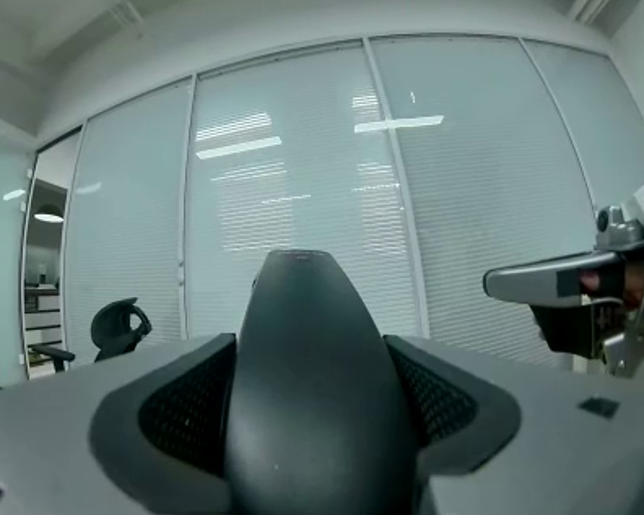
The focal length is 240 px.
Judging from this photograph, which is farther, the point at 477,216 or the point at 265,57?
the point at 265,57

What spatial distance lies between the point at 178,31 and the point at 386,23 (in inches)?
61.92

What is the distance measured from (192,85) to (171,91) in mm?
181

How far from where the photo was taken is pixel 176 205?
1.140m

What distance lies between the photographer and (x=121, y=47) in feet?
4.194

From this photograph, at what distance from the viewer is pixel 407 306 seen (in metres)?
1.014

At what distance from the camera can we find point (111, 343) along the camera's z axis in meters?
0.627

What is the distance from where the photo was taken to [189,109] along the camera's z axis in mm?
1156

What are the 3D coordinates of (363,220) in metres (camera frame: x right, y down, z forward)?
(0.182, -0.161, 1.052)

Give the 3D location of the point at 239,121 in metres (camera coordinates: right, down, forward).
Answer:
(-0.440, -0.724, 1.137)

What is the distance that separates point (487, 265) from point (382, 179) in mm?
608

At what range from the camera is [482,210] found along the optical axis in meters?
1.003

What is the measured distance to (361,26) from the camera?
3.644 feet

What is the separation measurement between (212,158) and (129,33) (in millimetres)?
1910

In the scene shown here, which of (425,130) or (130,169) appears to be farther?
(130,169)

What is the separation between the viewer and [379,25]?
3.618 ft

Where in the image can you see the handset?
[311, 428]

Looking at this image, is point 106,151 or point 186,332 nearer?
point 186,332
